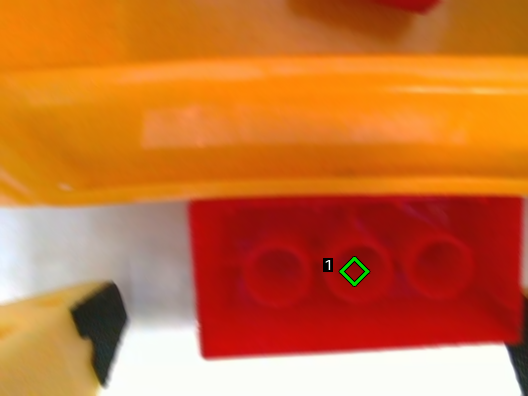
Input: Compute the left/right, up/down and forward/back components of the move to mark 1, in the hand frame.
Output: 0.9 centimetres right, 1.6 centimetres up and 0.7 centimetres back.
